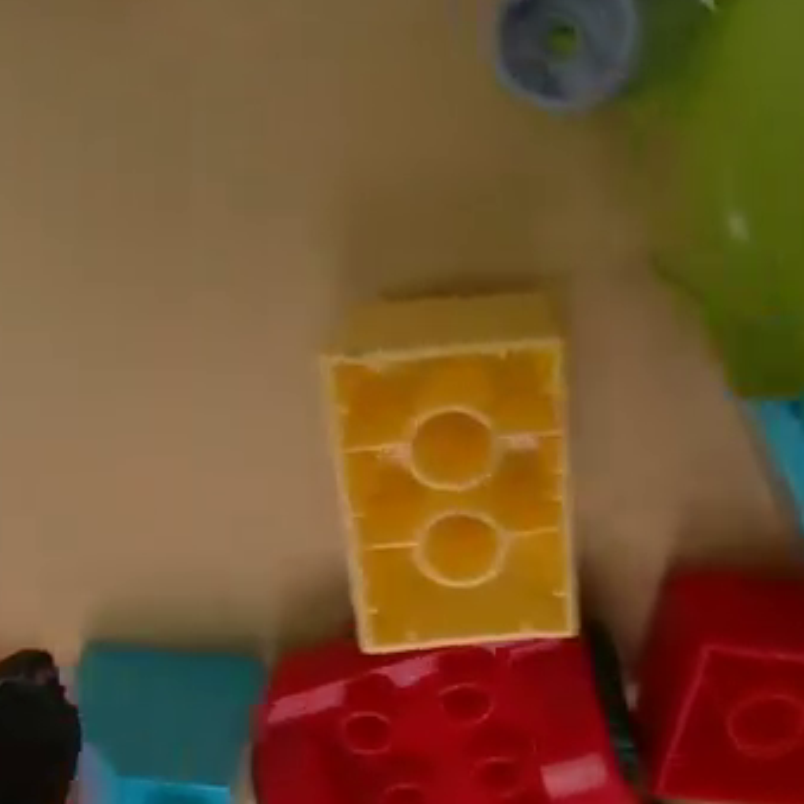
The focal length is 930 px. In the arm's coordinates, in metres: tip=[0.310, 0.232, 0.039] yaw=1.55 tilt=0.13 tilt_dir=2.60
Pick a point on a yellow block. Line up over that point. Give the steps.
Yellow block: at (454, 473)
Going straight down, the gripper lands at: (463, 514)
Error right in the picture ≈ -0.001 m
Error up in the picture ≈ 0.006 m
Picture right, in the arm's axes = (cos(yaw), sin(yaw)) = (cos(1.55), sin(1.55)) = (0.021, 1.000)
Picture up, in the arm's axes = (-sin(yaw), cos(yaw)) = (-1.000, 0.021)
Move = error right * picture right + error up * picture up = -0.001 * (0.021, 1.000) + 0.006 * (-1.000, 0.021) = (-0.006, -0.001) m
Target = tip + move = (0.310, 0.232) + (-0.006, -0.001) = (0.304, 0.231) m
Distance to move = sqrt((-0.006)^2 + (-0.001)^2) = 0.006 m
Lined up to begin with (within 0.02 m)? 0.006 < 0.02, so yes
